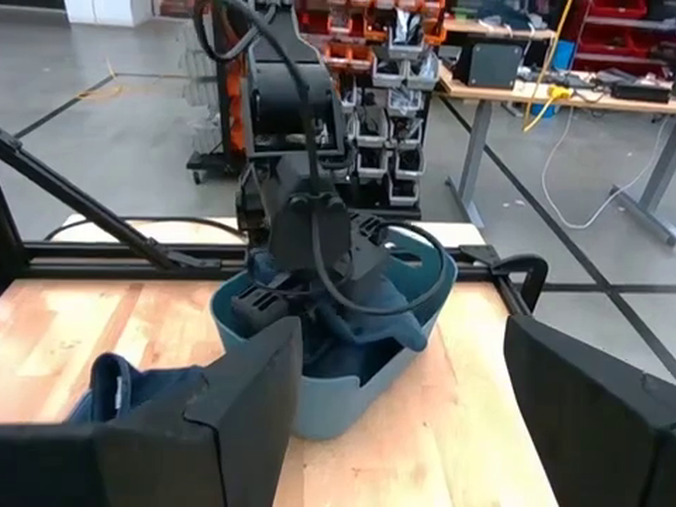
Prompt: Need to align with the bin at column 328, row 354: what's my horizontal and vertical correction? In metres, please.
Response: Correction is 0.041 m to the left and 0.207 m down.

Prompt: Need to align with the hat at column 117, row 390: what's my horizontal and vertical correction? In metres, please.
Response: Correction is 0.242 m to the left and 0.218 m down.

Prompt: how much further does the gripper need to advance to be level with the hat at column 117, row 390
In metres, please.
Response: Around 0.265 m forward.

